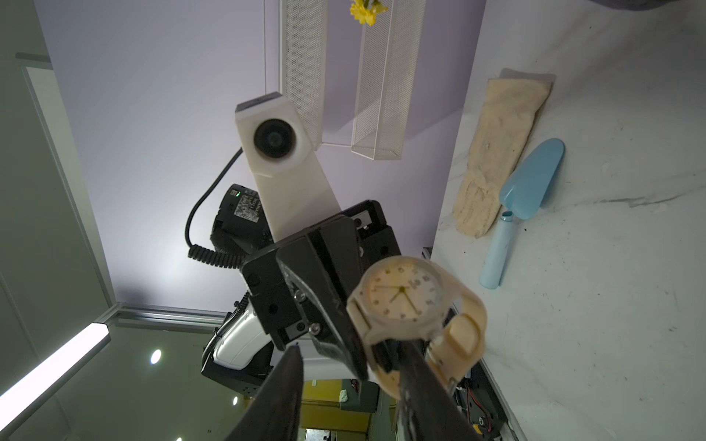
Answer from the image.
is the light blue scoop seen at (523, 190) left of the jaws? No.
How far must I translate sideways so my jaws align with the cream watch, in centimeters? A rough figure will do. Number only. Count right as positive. 1
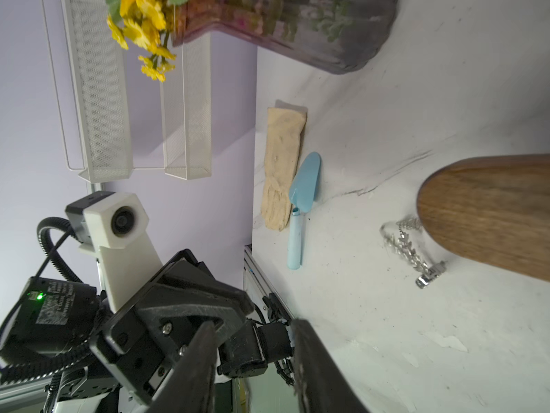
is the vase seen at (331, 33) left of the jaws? No.
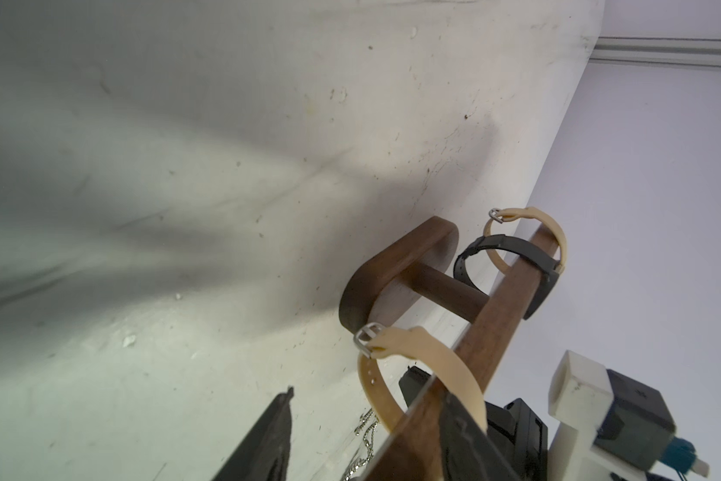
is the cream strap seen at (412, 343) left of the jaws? No.
